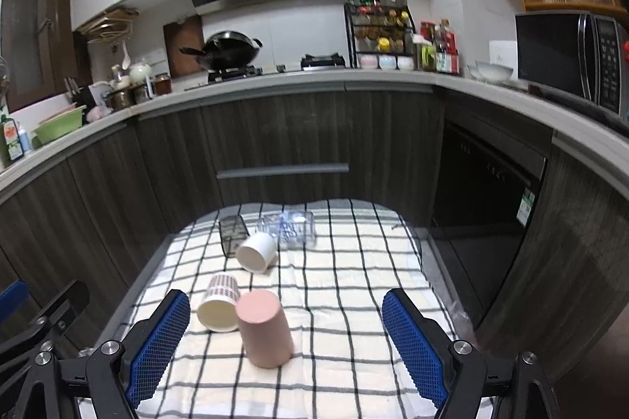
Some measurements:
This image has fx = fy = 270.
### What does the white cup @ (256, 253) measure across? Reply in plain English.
In reality, the white cup @ (256, 253) is 2.5 inches wide.

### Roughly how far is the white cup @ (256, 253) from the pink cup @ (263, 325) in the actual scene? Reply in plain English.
Measured point to point, the white cup @ (256, 253) and the pink cup @ (263, 325) are 8.3 inches apart.

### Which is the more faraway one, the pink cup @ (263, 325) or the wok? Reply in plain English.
Of the pair the pink cup @ (263, 325) and the wok, the one farther out is the wok.

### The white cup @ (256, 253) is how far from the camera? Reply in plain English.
In this image, the depth of the white cup @ (256, 253) is roughly 19.8 inches.

